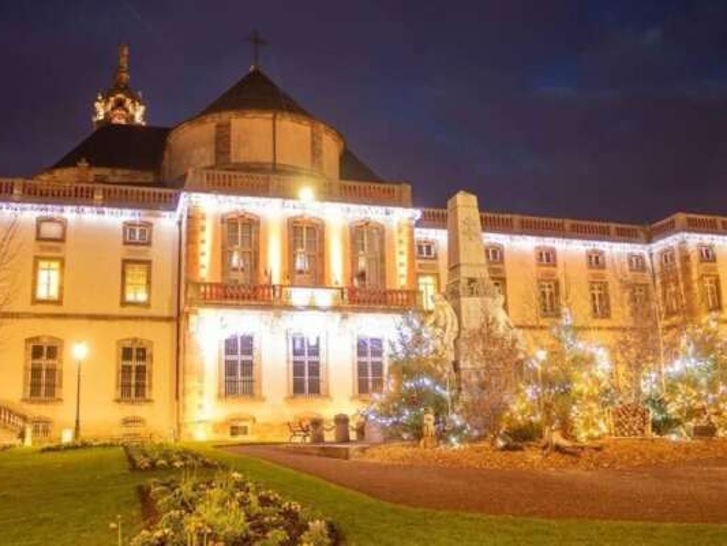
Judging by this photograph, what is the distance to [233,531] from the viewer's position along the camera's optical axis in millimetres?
7063

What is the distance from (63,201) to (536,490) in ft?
86.5

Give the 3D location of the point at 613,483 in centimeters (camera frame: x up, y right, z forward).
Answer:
(-336, 398, 1216)

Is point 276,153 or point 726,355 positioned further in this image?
point 276,153

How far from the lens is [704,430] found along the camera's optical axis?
62.9 ft

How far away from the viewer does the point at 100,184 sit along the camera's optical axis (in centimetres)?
3267

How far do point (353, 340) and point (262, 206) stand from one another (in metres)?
6.94

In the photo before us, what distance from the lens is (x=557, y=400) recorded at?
16.9 m

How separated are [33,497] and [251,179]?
22660 millimetres

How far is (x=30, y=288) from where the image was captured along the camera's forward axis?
101 feet

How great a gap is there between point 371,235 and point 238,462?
19.5 meters

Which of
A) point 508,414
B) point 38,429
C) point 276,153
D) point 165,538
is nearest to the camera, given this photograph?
point 165,538

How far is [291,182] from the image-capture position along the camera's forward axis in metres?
32.8

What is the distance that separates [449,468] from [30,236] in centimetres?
2360

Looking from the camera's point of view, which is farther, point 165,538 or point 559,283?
point 559,283

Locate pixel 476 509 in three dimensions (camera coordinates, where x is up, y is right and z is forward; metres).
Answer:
(-3.05, 1.46, 9.78)

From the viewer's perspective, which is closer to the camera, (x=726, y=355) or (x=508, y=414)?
(x=508, y=414)

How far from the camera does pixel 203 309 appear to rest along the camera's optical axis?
2942 centimetres

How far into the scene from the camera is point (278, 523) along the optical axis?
25.7 feet

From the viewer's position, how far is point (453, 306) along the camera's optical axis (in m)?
20.1

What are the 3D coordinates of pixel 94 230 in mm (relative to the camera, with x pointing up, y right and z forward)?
(1857, -11608, 32140)

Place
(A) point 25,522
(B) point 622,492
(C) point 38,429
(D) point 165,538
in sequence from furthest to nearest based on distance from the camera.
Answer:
(C) point 38,429 → (B) point 622,492 → (A) point 25,522 → (D) point 165,538

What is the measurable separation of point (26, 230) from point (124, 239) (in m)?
4.02
